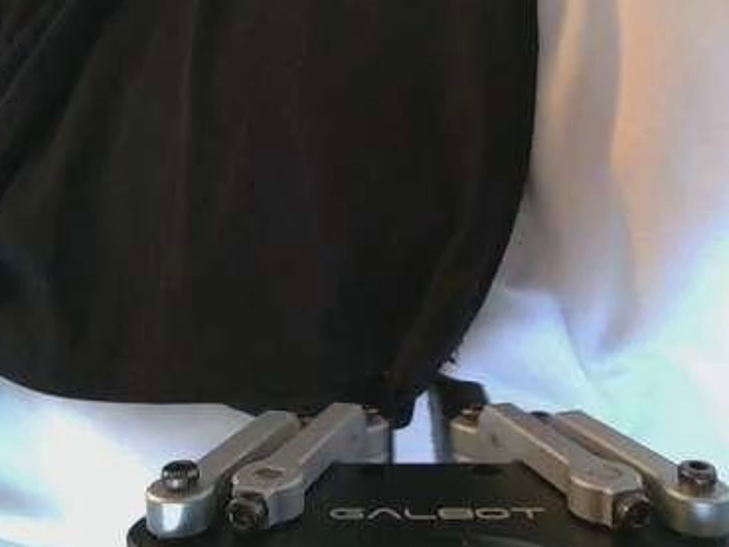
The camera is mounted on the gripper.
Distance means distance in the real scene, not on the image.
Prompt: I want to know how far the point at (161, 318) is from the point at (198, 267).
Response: 2.3 centimeters.

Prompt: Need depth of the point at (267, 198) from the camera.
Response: 24.7 centimeters.

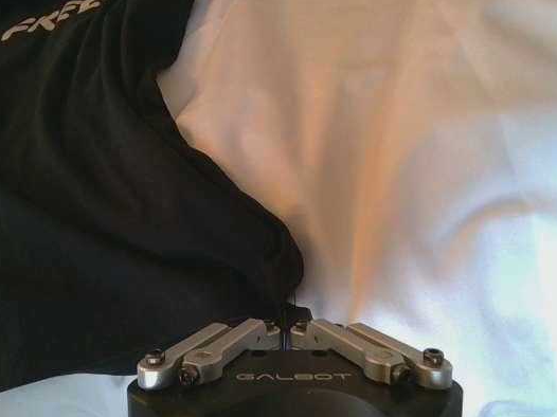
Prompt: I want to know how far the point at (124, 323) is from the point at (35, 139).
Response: 18.0 centimeters.

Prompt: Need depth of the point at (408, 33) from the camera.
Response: 25.9 centimeters.

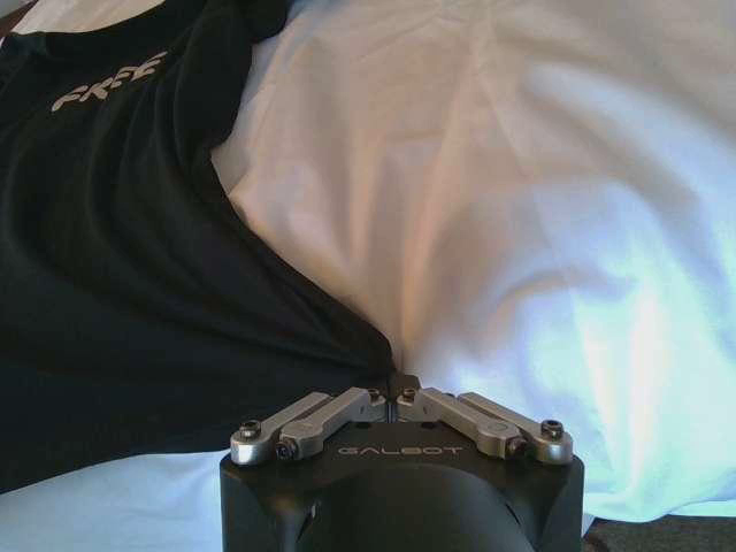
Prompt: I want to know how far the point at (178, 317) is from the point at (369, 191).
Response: 13.7 centimeters.

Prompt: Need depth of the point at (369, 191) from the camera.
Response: 27.0 centimeters.

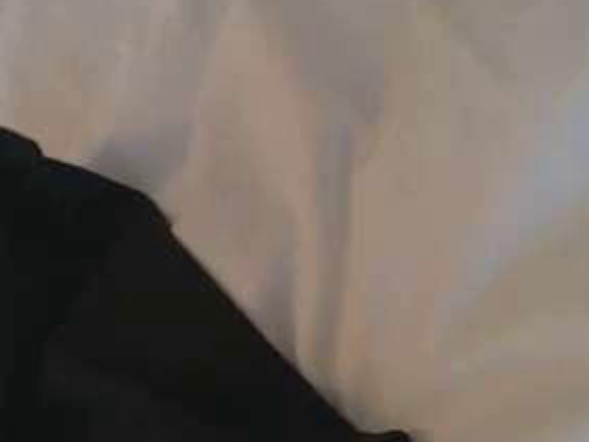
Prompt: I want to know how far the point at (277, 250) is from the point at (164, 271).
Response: 4.3 centimeters.

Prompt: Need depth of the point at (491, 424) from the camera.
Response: 17.8 centimeters.

